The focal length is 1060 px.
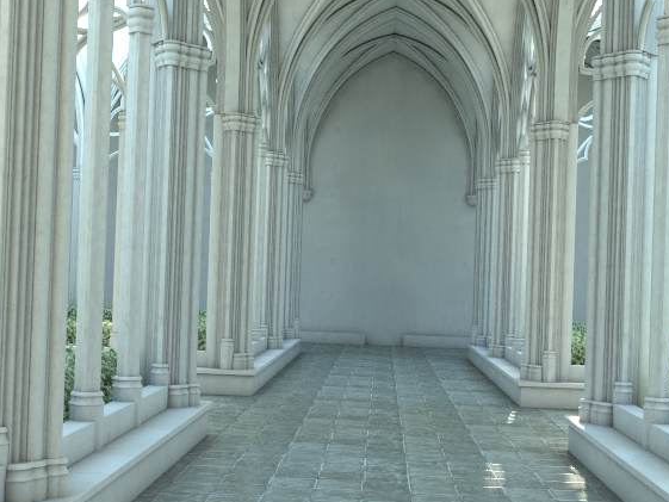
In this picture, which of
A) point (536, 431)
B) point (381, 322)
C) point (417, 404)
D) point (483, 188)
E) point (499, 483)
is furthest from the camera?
point (381, 322)

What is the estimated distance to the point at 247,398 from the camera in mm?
14736

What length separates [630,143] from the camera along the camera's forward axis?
10450mm

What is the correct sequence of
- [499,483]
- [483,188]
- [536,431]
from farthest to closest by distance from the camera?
[483,188] > [536,431] > [499,483]

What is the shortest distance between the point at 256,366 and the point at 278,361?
3.13 m

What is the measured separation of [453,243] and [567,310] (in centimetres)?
1285

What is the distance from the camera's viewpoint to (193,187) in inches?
430

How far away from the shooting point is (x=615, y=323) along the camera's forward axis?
34.4ft

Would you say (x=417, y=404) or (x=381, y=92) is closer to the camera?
(x=417, y=404)

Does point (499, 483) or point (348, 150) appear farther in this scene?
point (348, 150)

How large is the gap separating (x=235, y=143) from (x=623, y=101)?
640cm

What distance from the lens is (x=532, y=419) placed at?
44.7ft

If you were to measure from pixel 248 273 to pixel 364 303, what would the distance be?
41.9ft

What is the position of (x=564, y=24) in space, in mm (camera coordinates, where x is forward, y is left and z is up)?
(15078, -3263, 3213)

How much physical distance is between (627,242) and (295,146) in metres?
13.8

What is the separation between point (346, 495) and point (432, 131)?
20526 mm

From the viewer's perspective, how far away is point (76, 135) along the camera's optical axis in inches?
956

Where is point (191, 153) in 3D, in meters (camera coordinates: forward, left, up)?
(10.85, 1.47, 1.00)

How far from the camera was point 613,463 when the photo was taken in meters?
8.97

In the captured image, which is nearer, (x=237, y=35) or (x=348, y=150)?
(x=237, y=35)

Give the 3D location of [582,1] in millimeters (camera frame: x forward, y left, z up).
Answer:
(15103, -3520, 3538)

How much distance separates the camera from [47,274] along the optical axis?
6247 millimetres

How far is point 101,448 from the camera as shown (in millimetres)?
7990
